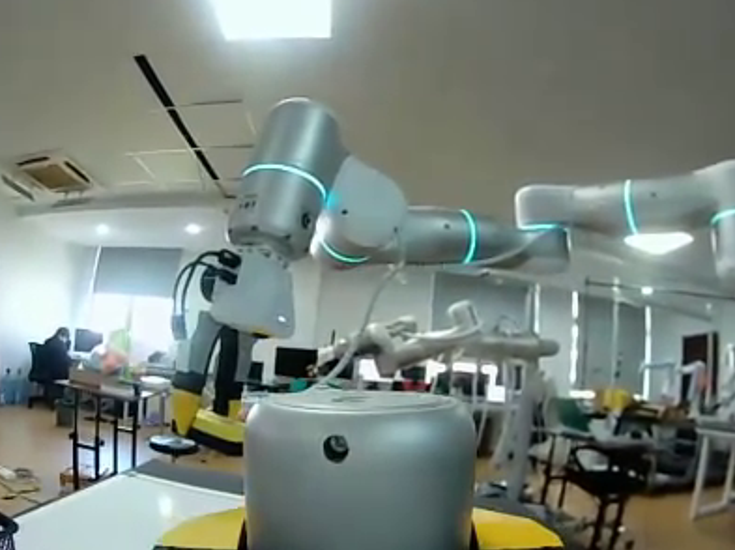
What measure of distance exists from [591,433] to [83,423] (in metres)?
4.727

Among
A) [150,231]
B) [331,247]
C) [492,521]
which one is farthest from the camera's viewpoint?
[150,231]

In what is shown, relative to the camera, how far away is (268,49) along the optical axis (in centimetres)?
196.5

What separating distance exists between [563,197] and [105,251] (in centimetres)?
561.8

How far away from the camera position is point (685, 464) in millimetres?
2811

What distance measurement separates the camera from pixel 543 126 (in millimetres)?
2395

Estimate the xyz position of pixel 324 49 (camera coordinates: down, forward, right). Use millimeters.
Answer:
(-1295, 1982, -235)

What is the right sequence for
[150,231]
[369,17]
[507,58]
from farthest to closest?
1. [150,231]
2. [507,58]
3. [369,17]

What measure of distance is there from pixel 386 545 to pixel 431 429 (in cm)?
2.5

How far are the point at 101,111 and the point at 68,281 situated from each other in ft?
10.946

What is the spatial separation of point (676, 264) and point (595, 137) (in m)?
2.741

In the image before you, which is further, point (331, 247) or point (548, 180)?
point (548, 180)

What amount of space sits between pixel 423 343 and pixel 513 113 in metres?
1.743

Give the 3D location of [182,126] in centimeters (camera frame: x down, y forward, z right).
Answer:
(-119.2, 265.7, -138.8)

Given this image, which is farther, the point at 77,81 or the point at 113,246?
the point at 113,246

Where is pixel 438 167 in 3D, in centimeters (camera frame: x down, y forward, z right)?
(-90.1, 316.3, 57.8)

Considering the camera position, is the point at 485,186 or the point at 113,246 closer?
the point at 485,186

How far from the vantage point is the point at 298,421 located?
71mm

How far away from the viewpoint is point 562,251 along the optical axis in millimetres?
663

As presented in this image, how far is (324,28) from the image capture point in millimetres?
1740

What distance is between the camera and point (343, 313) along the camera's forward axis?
15.533 ft

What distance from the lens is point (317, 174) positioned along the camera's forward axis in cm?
43.1

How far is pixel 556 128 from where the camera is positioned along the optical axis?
7.779 feet
